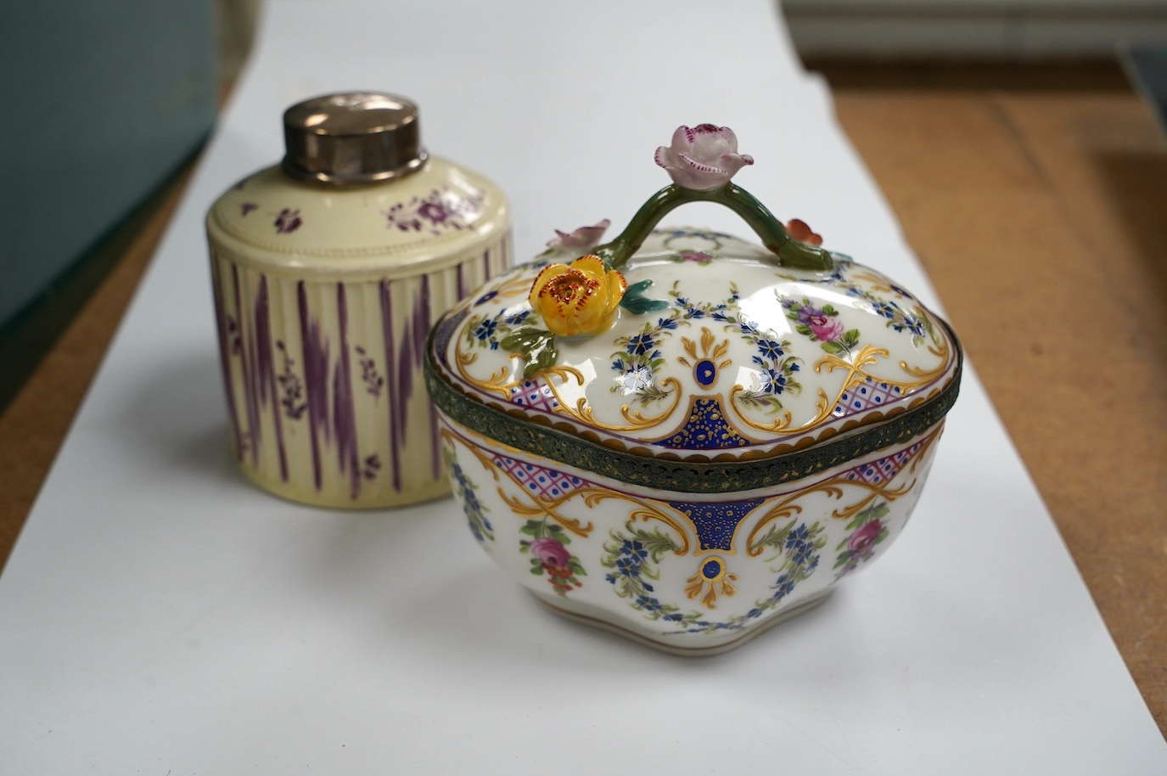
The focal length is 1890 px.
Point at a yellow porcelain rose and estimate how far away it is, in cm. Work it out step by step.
Position in the image: (578, 296)
Edges: (531, 305), (627, 287)
Span in the image = √((627 − 531)² + (305 − 287)²) = 98 px
Physical span ≈ 2.7 cm
Distance = focal length × physical span ÷ span in the image = 1890 × 2.7 ÷ 98 = 52.1 cm
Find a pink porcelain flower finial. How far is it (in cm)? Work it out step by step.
Position in the image: (702, 156)
Edges: (656, 159), (752, 156)
Span in the image = √((752 − 656)² + (159 − 156)²) = 96 px
Physical span ≈ 2.7 cm
Distance = focal length × physical span ÷ span in the image = 1890 × 2.7 ÷ 96 = 53.2 cm
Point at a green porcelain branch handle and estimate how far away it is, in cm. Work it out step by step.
Position in the image: (727, 199)
Edges: (597, 246), (830, 253)
Span in the image = √((830 − 597)² + (253 − 246)²) = 233 px
Physical span ≈ 6.9 cm
Distance = focal length × physical span ÷ span in the image = 1890 × 6.9 ÷ 233 = 56.0 cm
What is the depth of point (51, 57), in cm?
80.9
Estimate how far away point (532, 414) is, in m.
0.526
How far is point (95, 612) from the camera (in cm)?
60.0
